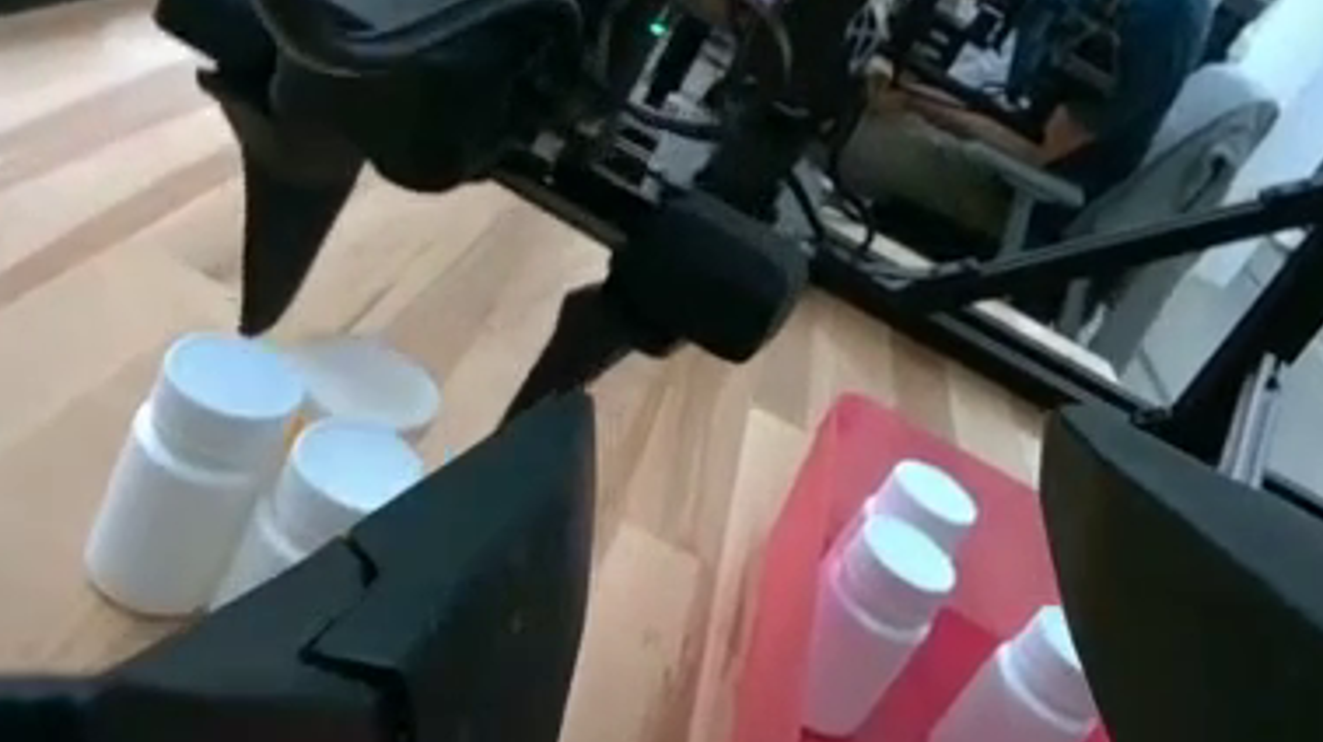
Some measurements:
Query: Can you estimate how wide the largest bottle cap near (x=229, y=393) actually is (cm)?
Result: That'd be about 3.2 centimetres.
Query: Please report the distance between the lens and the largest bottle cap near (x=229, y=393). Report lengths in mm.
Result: The camera is 288 millimetres from the largest bottle cap near (x=229, y=393).
